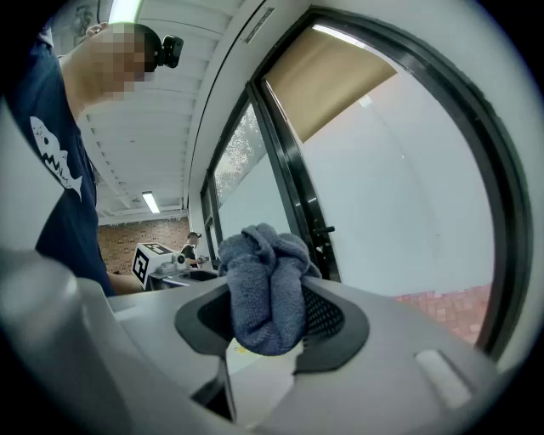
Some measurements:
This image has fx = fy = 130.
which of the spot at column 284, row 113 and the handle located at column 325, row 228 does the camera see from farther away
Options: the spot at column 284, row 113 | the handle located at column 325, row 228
the spot at column 284, row 113
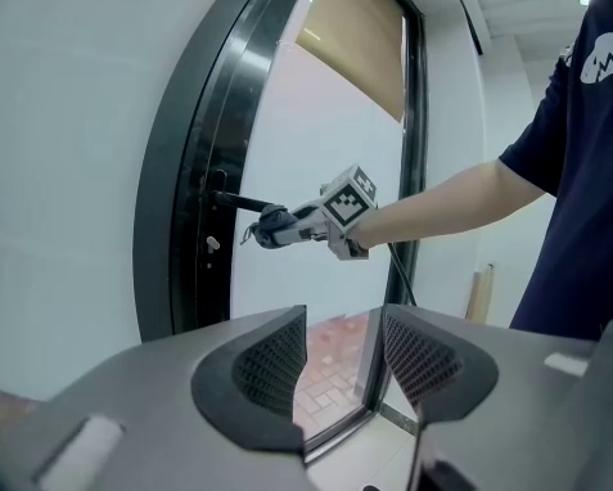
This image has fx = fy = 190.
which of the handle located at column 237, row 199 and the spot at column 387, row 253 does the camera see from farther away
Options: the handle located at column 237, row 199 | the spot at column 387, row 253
the spot at column 387, row 253
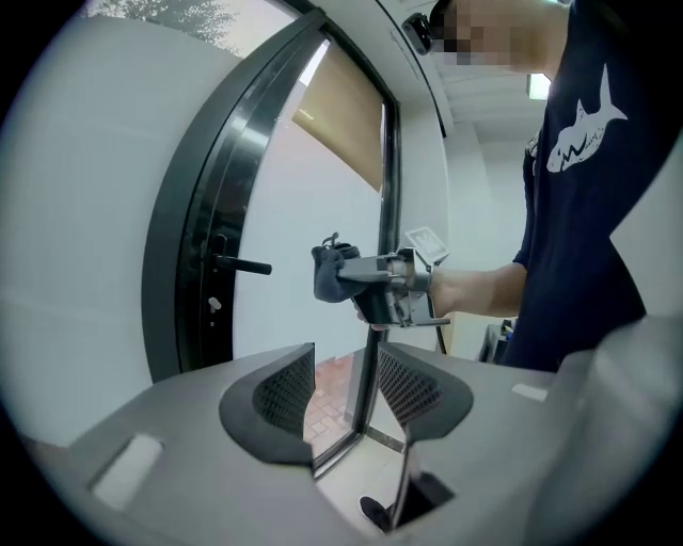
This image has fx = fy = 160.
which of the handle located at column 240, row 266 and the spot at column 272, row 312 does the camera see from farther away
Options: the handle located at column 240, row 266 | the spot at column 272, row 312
the spot at column 272, row 312
